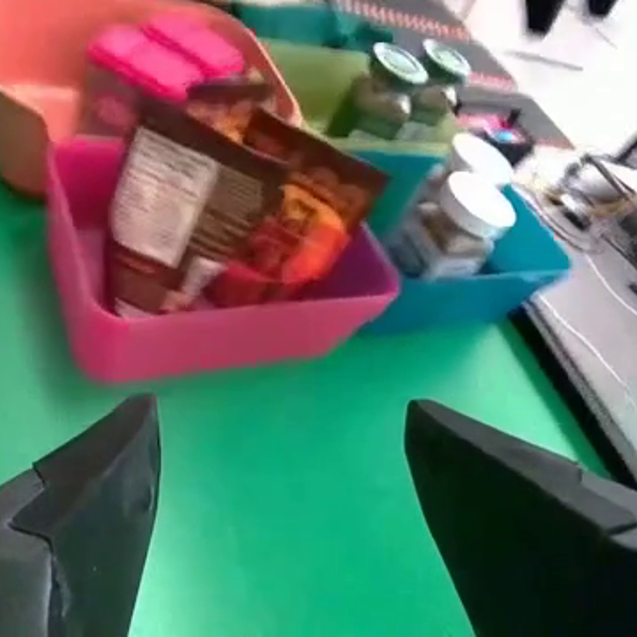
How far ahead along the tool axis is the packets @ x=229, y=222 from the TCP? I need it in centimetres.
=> 19.5 centimetres
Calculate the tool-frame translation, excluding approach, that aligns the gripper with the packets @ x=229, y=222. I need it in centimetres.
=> left: 1.5 centimetres; up: 0.1 centimetres
